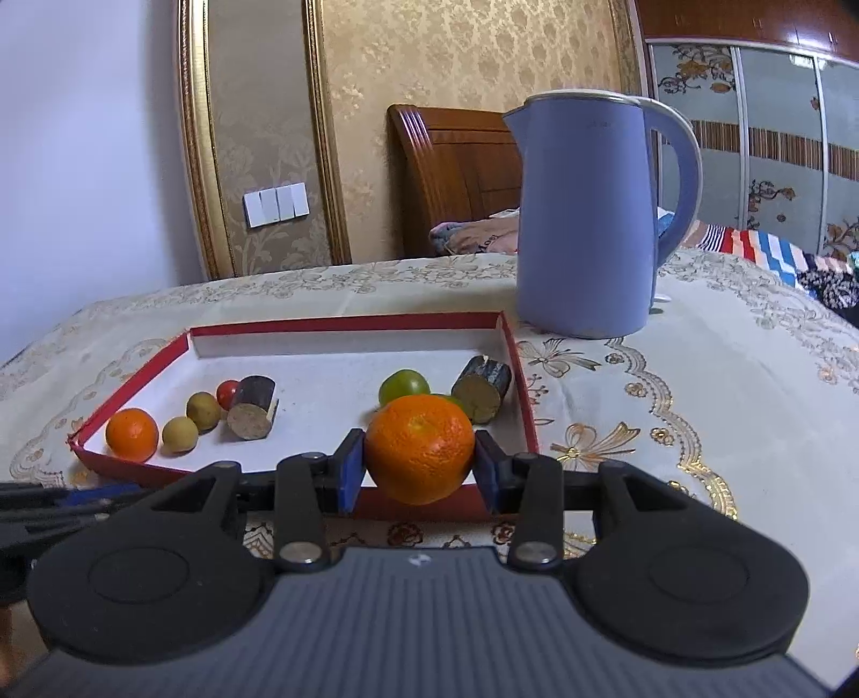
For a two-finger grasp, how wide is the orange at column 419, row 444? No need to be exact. 4 centimeters
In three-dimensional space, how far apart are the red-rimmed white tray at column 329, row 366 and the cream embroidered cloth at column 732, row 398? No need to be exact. 34 centimeters
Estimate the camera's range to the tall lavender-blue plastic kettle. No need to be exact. 33 centimeters
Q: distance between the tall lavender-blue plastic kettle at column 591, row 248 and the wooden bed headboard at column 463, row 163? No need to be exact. 108 centimeters
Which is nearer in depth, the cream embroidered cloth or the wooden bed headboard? the cream embroidered cloth
